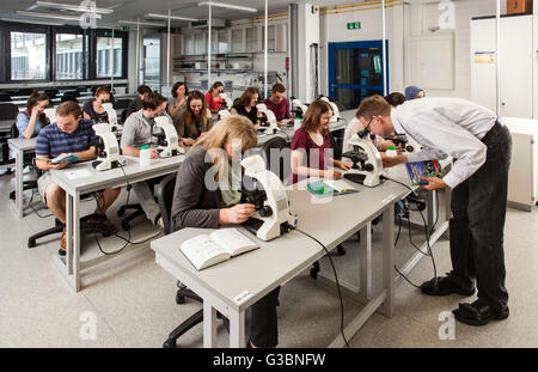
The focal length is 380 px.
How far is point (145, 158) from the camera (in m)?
2.801
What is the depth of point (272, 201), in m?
1.587
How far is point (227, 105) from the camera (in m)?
5.381
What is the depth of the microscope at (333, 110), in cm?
481.2
